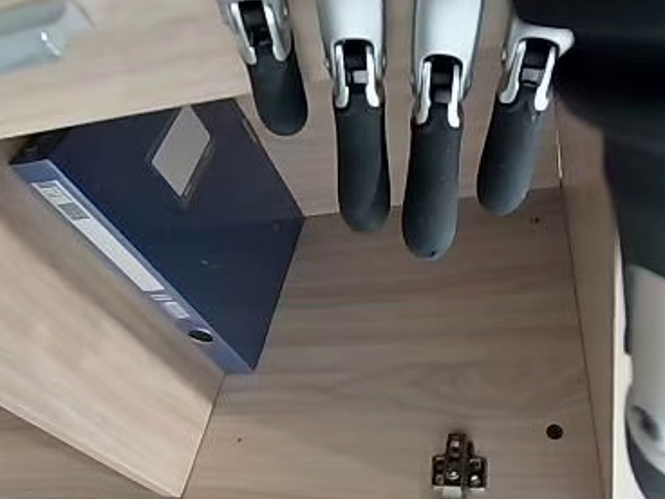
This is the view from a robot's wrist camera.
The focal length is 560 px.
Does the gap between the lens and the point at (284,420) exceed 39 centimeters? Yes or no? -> yes
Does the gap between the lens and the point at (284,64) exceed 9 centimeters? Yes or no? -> yes
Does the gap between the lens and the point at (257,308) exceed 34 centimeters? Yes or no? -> yes
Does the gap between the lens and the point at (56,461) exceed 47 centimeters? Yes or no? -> yes
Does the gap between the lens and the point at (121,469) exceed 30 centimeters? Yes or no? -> yes
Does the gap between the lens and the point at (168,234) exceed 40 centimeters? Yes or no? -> yes
